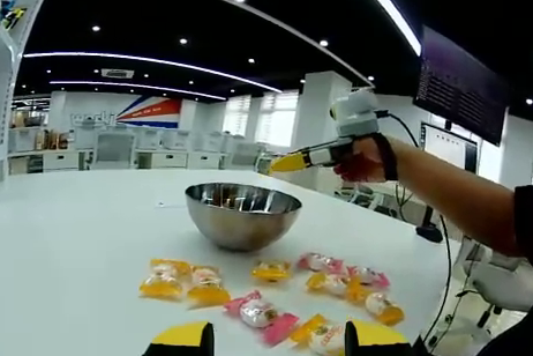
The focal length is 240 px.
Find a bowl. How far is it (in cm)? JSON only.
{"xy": [242, 214], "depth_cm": 32.1}
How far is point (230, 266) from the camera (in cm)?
34.9
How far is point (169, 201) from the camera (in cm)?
60.9
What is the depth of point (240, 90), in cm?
600.8
